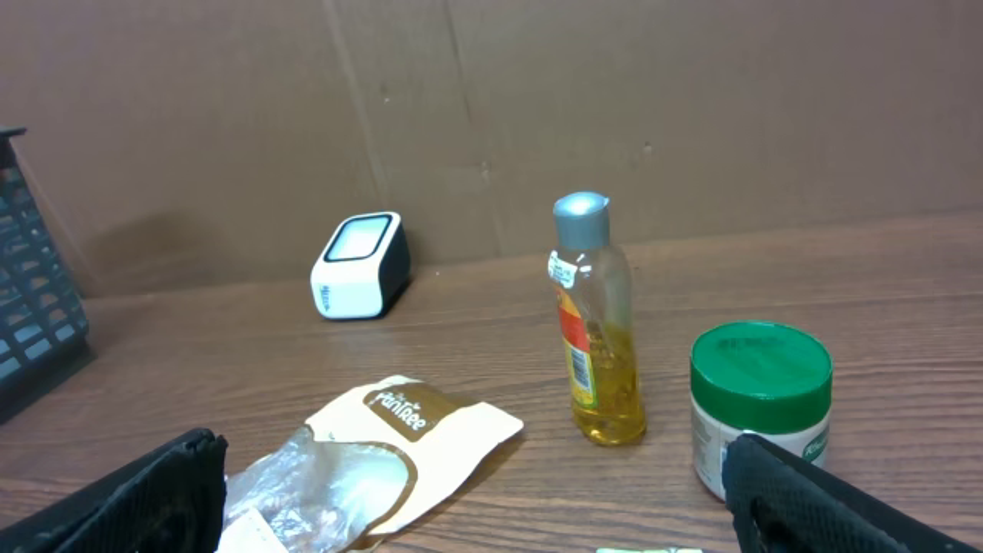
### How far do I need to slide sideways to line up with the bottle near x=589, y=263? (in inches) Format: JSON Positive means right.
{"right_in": 2.2}

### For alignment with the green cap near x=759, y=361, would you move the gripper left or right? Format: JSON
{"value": "right"}

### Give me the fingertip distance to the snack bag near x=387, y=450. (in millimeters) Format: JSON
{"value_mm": 271}

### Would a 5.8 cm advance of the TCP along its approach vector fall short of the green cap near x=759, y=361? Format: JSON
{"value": true}

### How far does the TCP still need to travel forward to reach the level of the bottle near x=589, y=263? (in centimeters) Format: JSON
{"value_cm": 19.1}

